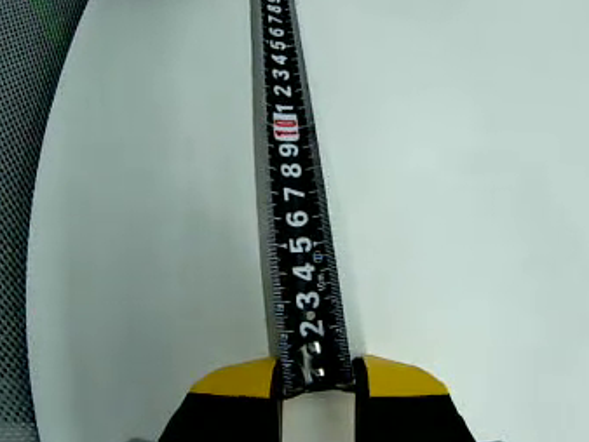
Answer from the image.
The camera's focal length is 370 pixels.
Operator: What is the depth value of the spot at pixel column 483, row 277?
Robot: Around 5 inches
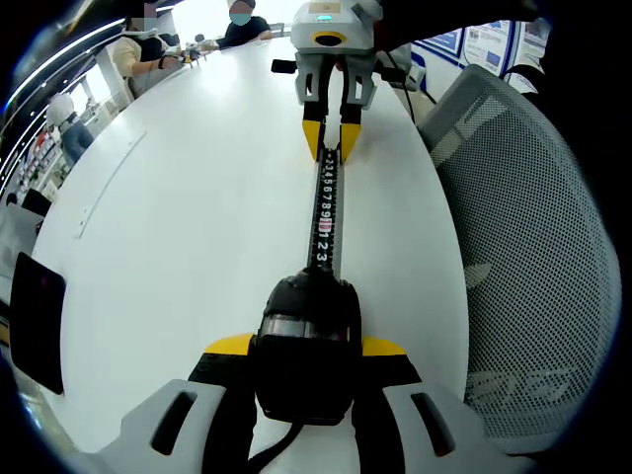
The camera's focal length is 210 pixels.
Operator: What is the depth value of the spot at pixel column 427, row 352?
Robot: Around 5 inches
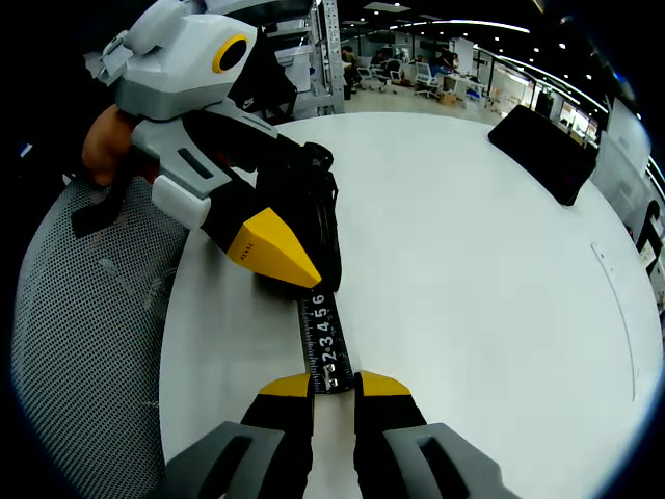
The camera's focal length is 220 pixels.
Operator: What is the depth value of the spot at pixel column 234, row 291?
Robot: Around 6 inches
